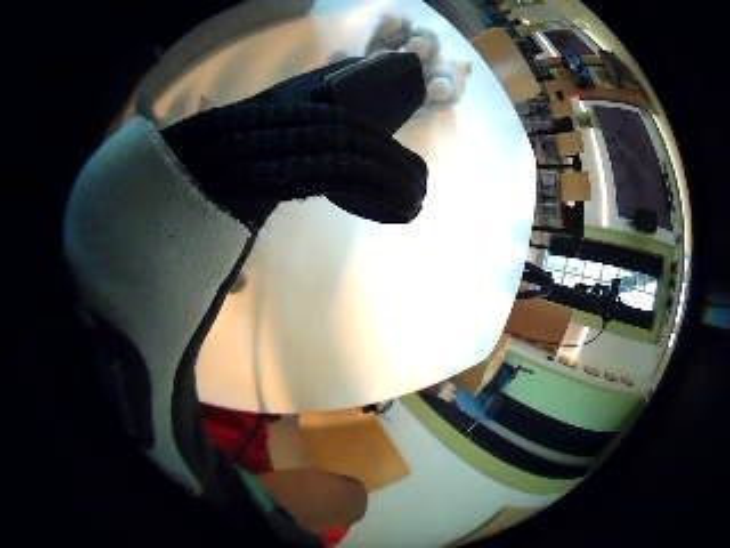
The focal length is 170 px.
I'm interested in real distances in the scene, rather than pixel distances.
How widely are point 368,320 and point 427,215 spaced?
0.129 m

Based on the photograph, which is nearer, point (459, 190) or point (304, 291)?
point (304, 291)

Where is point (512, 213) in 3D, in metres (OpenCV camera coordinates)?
(0.297, -0.105, 0.286)

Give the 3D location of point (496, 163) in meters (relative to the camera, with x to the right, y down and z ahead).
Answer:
(0.227, -0.182, 0.236)

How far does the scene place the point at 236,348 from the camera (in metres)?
0.114

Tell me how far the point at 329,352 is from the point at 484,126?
0.411 m

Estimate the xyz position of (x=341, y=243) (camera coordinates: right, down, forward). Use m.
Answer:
(-0.025, -0.017, 0.143)

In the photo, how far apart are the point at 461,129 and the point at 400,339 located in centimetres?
29.9

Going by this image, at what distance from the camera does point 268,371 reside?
0.132 m

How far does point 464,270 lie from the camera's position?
22.8 cm

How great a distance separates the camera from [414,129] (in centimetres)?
15.1

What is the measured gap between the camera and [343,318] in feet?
0.514

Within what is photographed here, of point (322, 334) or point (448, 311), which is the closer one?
point (322, 334)

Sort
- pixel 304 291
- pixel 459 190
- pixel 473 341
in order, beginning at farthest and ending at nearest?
1. pixel 473 341
2. pixel 459 190
3. pixel 304 291

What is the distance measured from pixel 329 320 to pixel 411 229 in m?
0.121

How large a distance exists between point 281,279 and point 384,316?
10.8 centimetres

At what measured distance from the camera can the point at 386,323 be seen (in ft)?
0.593

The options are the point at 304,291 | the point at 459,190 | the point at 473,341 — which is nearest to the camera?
the point at 304,291

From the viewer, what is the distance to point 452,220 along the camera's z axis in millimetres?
200

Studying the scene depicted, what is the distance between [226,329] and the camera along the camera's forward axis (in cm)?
10.9

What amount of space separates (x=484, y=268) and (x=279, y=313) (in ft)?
0.984

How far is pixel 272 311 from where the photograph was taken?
12.6 centimetres

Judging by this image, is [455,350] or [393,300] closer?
[393,300]
